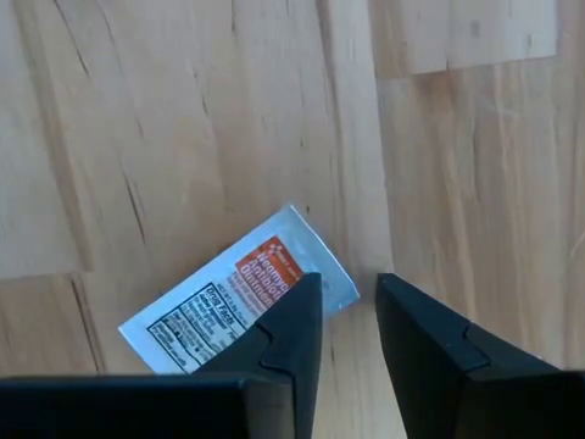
left or right to line up w/ the white packet?

left

In the wrist image, what vertical offset does the white packet have from the end effector's pointing axis, in cm?

1.0 down

